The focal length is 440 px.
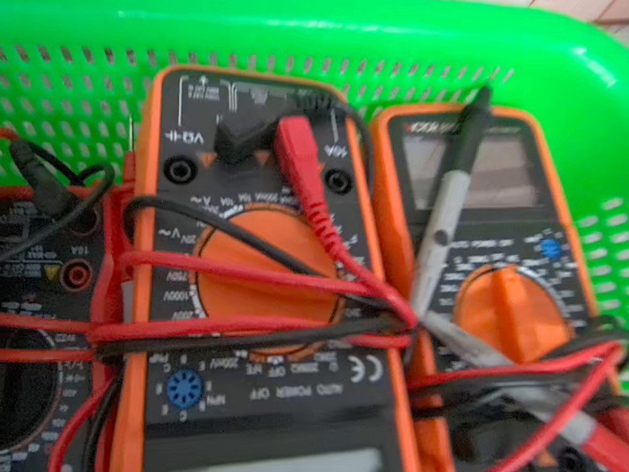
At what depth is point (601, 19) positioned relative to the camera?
0.34 meters

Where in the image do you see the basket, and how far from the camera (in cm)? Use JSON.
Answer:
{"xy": [297, 15], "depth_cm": 15.8}

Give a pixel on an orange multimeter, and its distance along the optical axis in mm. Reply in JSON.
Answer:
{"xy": [275, 301], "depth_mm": 125}

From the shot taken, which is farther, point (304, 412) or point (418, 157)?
point (418, 157)

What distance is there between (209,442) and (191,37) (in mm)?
124

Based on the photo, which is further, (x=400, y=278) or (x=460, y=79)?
(x=460, y=79)

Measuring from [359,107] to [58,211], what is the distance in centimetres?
12.4

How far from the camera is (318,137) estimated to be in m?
0.15

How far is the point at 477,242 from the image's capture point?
0.551 ft

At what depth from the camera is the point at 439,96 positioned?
195 mm

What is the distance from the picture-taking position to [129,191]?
154 millimetres

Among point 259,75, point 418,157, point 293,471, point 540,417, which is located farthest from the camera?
point 418,157

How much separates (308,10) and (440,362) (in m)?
0.12

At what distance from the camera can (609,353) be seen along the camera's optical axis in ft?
0.47

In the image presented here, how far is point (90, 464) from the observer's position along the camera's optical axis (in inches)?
4.76

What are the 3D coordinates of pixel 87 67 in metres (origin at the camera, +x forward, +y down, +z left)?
(0.160, -0.057, 0.083)

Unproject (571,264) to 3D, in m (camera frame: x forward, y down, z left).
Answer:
(0.172, 0.010, -0.098)

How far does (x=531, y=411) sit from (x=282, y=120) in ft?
0.38

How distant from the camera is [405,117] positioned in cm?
18.6
